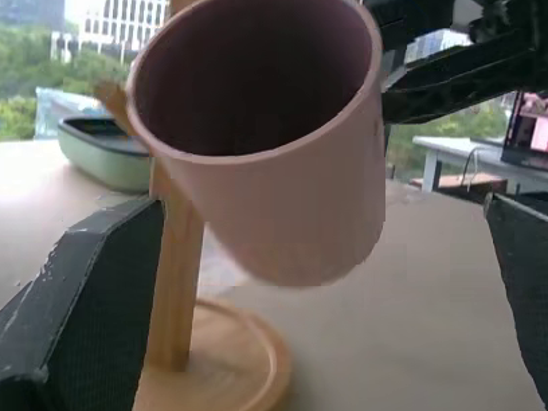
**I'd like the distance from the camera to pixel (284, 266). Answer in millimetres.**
171 millimetres.

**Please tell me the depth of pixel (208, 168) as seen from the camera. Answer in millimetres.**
121 millimetres, roughly.

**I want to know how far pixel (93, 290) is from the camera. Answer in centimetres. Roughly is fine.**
Pixel (93, 290) sits about 7 centimetres away.

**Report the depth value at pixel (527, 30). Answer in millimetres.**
Depth: 229 millimetres.

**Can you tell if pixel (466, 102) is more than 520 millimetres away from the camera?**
no

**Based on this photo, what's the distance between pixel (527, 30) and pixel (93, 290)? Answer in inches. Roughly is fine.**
My estimate is 9 inches.

